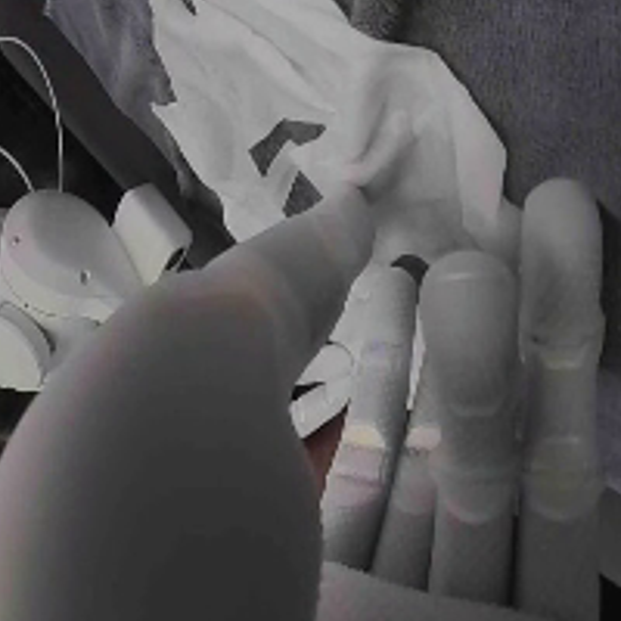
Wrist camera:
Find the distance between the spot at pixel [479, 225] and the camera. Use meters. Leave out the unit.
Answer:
0.106
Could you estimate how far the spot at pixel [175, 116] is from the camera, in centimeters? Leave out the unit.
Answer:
18.9
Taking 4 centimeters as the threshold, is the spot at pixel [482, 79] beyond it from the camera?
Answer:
yep
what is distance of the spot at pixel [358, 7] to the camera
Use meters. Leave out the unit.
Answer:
0.083
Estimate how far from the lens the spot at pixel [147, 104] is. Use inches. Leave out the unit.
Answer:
9.2
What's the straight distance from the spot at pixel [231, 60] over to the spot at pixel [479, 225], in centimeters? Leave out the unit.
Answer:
9.2
